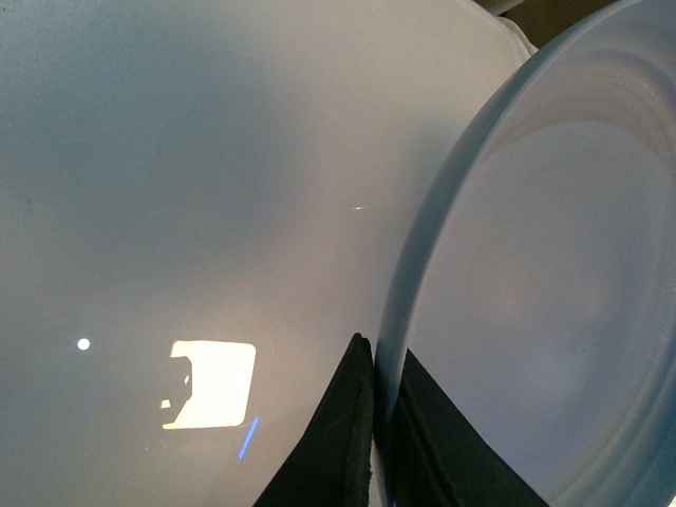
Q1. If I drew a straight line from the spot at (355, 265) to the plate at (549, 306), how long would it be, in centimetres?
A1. 26.0

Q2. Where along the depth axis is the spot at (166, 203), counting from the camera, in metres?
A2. 0.312

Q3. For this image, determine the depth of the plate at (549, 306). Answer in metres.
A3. 0.147

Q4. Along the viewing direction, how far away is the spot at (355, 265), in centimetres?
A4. 40.1

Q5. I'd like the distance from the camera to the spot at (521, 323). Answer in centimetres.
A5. 14.0

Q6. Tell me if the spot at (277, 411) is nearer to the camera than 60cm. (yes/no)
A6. yes

